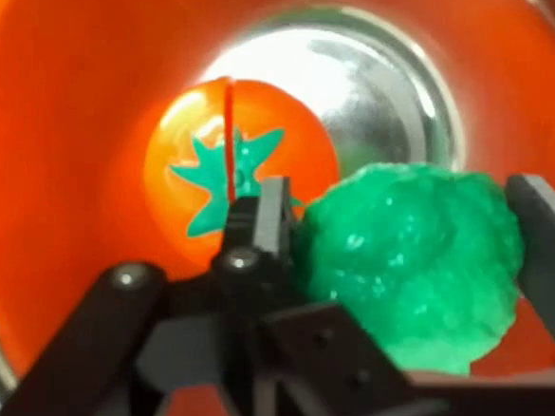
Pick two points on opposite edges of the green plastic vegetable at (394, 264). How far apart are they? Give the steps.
Actual size ≈ 4.5 cm
Opposite edges: (304, 255), (516, 277)
Size in pixels = √((516 - 304)² + (277 - 255)²) = 213 px
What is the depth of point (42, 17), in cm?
18.8
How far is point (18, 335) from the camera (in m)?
0.181
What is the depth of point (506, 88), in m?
0.208
